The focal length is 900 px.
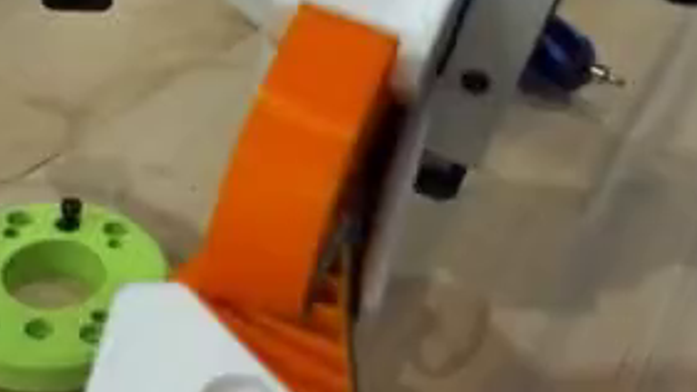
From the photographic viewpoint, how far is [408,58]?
0.516 feet

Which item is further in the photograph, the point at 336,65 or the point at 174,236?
the point at 174,236

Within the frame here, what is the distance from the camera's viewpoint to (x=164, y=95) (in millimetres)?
495

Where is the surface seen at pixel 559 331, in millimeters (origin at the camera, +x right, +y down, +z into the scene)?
(95, 61, 408)

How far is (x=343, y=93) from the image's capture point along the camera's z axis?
0.474 feet

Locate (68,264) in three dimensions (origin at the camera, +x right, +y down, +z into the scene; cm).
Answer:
(-11.4, 2.8, 36.9)

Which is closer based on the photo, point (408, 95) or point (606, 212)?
point (408, 95)

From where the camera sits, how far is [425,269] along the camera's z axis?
1.389 feet

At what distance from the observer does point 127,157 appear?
0.447 m

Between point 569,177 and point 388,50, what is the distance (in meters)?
0.369

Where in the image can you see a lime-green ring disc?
(43, 296)

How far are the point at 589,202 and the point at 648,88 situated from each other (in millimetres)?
155

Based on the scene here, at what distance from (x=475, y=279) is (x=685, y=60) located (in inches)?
12.45

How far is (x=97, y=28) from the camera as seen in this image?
53.6cm

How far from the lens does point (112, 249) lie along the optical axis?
36.8 centimetres

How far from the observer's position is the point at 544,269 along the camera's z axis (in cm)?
43.8

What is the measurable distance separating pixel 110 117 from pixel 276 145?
35.3 cm

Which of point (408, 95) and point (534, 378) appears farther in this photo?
point (534, 378)
